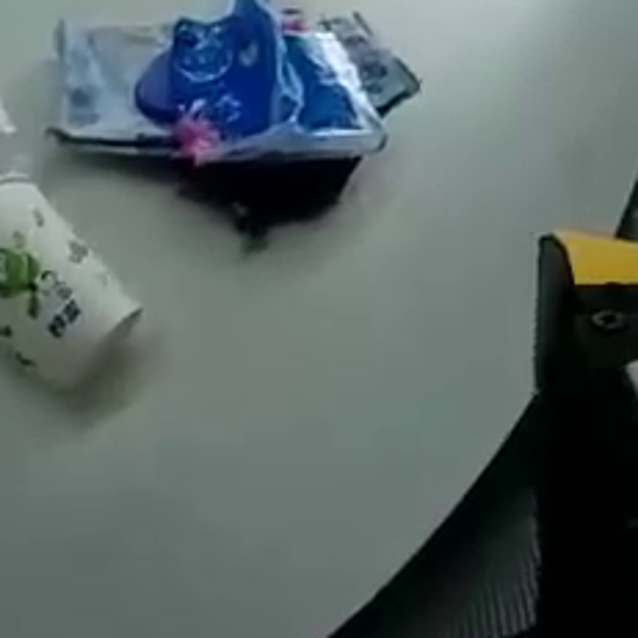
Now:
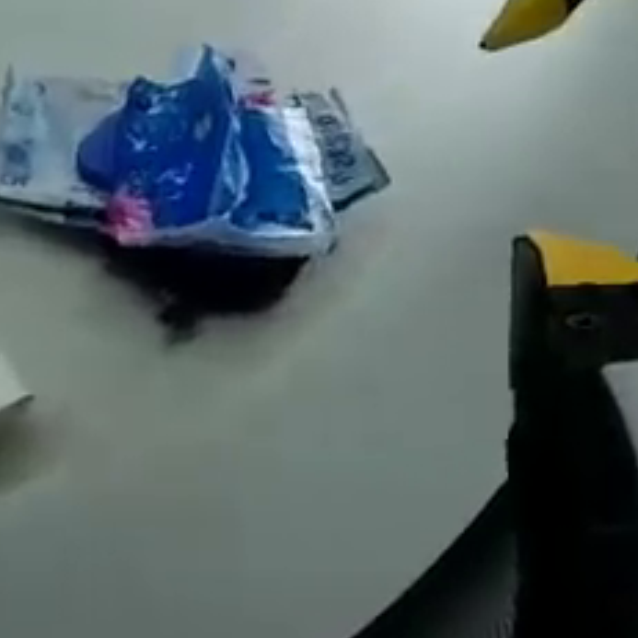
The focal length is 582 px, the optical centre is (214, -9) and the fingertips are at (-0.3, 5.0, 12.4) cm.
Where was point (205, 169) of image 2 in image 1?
[260, 89]
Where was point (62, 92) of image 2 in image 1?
[109, 40]
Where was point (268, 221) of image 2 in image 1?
[323, 126]
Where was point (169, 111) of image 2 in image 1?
[215, 45]
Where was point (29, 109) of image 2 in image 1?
[82, 57]
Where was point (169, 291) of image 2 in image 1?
[240, 204]
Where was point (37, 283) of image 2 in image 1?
[117, 212]
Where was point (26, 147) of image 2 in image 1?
[87, 92]
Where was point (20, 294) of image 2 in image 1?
[104, 224]
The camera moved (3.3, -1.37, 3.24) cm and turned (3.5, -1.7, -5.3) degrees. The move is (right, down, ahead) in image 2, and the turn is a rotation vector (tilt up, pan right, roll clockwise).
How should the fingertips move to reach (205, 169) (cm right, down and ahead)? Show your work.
Same point in image 1: (260, 89)
Lens distortion: small
Corrected for the turn = (260, 89) rotated by (-3.5, 1.7, 5.3) degrees = (267, 131)
Shift in x = 267 - 205 = 62 px
Pixels from centre = 267 - 214 = 53 px
Depth = (focal length × move right - pixels from centre × move ahead) / shift = (582 × 3.3 - 53 × 3.24) / 62 = (1920.6 - 171.72) / 62 = 1748.88 / 62 = 28.2 cm
Right of the camera ≈ -0.5 cm
Down from the camera ≈ 9.0 cm
From the fingertips = (right, down, depth) - fingertips = (-0.5, 9.0, 28.2) - (-0.3, 5.0, 12.4) = (-0.2, 4.0, 15.8) cm
Between the fingers? no
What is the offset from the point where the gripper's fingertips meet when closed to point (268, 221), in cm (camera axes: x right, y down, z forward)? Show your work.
Same point in image 1: (323, 126)
Lens distortion: noticeable, but triangulation still works here
Corrected for the turn = (323, 126) rotated by (-3.5, 1.7, 5.3) degrees = (328, 176)
Shift in x = 328 - 268 = 60 px
Pixels from centre = 328 - 214 = 114 px
Depth = (focal length × move right - pixels from centre × move ahead) / shift = (582 × 3.3 - 114 × 3.24) / 60 = (1920.6 - 369.36) / 60 = 1551.24 / 60 = 25.9 cm
Right of the camera ≈ 2.5 cm
Down from the camera ≈ 10.9 cm
From the fingertips = (right, down, depth) - fingertips = (2.5, 10.9, 25.9) - (-0.3, 5.0, 12.4) = (2.8, 5.9, 13.5) cm
Between the fingers? no
